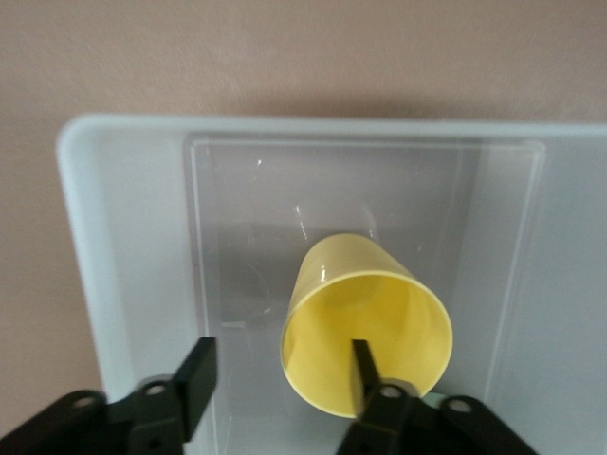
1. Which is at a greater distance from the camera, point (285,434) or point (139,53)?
point (285,434)
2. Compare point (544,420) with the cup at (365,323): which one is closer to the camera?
the cup at (365,323)
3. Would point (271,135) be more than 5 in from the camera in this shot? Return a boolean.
true
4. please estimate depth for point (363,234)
roughly 9.4 in
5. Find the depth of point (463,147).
roughly 8.8 in
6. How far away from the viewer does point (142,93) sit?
roughly 8.2 in
